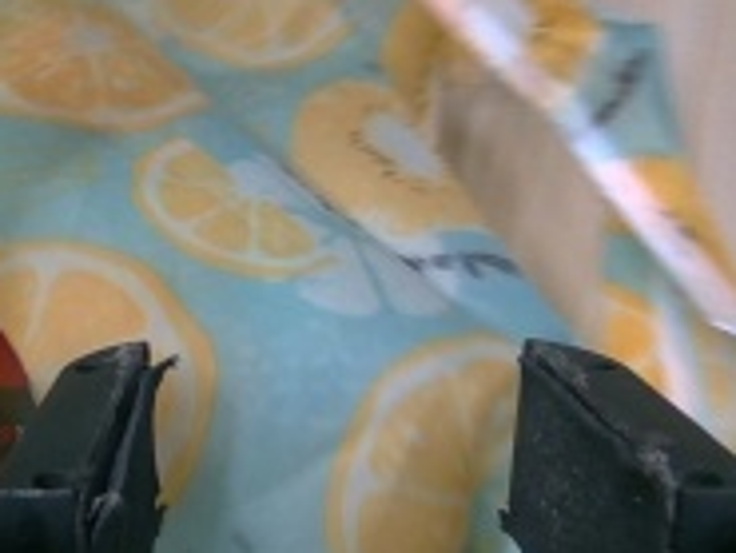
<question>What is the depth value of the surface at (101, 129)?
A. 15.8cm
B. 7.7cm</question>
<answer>A.</answer>
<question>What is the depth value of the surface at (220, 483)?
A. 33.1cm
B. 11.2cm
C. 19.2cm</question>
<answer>B.</answer>
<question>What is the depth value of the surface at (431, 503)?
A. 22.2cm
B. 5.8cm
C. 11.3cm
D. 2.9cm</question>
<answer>C.</answer>
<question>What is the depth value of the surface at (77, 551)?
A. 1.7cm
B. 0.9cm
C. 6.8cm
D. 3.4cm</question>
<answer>C.</answer>
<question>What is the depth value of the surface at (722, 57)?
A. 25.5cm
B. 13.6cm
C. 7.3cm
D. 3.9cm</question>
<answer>A.</answer>
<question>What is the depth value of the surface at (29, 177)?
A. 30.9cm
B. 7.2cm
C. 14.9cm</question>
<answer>C.</answer>
